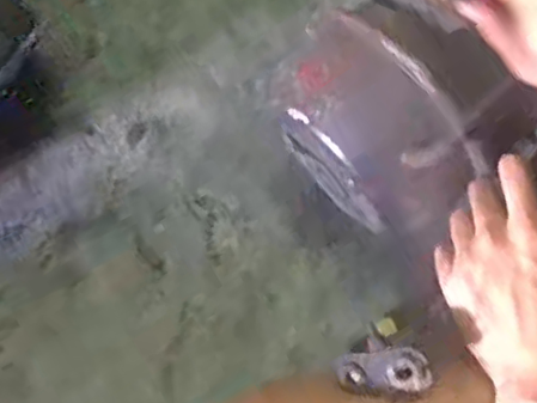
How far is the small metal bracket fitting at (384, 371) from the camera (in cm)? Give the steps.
Endpoints: (335, 372), (432, 372)
Physical span ≈ 5.8 cm
Apparent span = 432 − 335 = 97 px
Focal length ≈ 730 px
Distance = focal length × physical span / apparent span = 730 × 5.8 / 97 = 43.6 cm
